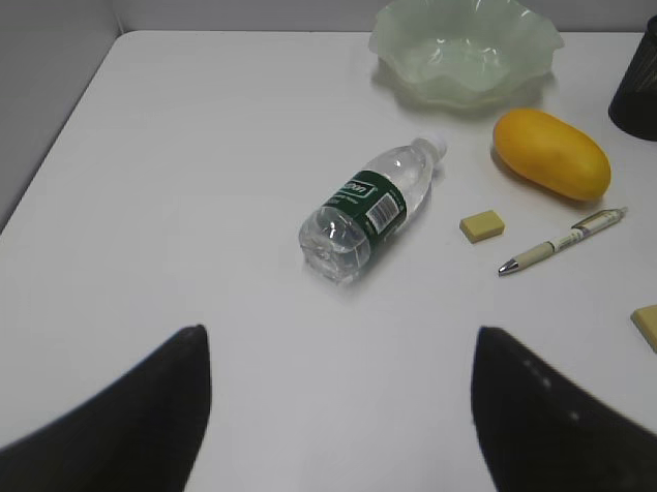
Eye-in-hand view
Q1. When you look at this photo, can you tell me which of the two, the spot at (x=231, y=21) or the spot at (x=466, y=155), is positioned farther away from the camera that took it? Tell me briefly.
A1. I'd go with the spot at (x=231, y=21).

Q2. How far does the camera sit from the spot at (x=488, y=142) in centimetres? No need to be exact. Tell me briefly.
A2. The camera is 53 centimeters from the spot at (x=488, y=142).

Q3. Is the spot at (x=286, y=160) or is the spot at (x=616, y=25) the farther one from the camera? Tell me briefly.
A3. Farther: the spot at (x=616, y=25)

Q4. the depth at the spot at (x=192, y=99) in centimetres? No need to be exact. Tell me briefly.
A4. Roughly 59 centimeters from the viewpoint.

